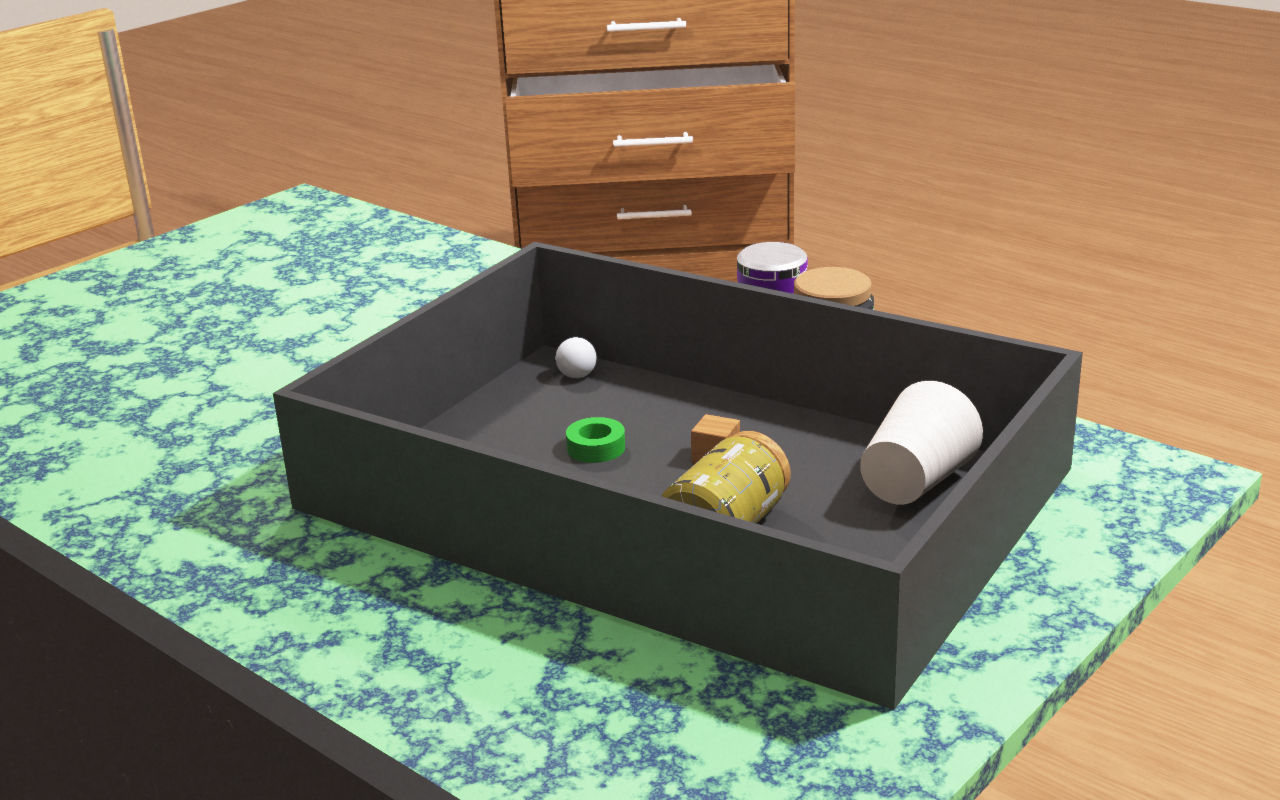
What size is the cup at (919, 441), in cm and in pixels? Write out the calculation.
True span ≈ 12.3 cm
Endpoints: (871, 490), (965, 396)
Span in pixels = √((965 − 871)² + (490 − 396)²) = 133 px
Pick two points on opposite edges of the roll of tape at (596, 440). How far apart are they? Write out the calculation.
True span ≈ 5.5 cm
Endpoints: (566, 440), (624, 440)
Span in pixels = 624 − 566 = 58 px
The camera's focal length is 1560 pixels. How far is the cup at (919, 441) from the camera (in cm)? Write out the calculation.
Depth = focal length × true span ÷ span in pixels = 1560 × 12.3 ÷ 133 = 144.3 cm
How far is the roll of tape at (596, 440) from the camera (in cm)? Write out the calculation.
Depth = focal length × true span ÷ span in pixels = 1560 × 5.5 ÷ 58 = 147.9 cm
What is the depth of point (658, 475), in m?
1.463
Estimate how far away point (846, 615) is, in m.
1.138
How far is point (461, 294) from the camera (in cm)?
157.7
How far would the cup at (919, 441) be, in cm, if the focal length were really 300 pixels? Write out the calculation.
Depth = focal length × true span ÷ span in pixels = 300 × 12.3 ÷ 133 = 27.7 cm
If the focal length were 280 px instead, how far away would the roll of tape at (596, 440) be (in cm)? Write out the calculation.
Depth = focal length × true span ÷ span in pixels = 280 × 5.5 ÷ 58 = 26.6 cm
